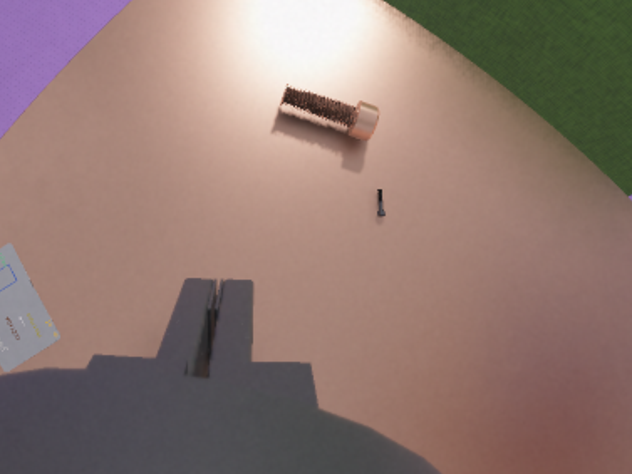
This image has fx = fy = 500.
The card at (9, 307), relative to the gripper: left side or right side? Left
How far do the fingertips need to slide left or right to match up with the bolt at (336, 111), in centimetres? Right 7 cm
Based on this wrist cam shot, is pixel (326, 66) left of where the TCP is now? No
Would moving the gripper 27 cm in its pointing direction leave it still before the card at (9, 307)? No
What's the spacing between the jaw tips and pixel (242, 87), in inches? 12 in
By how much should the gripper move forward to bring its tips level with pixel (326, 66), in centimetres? 33 cm
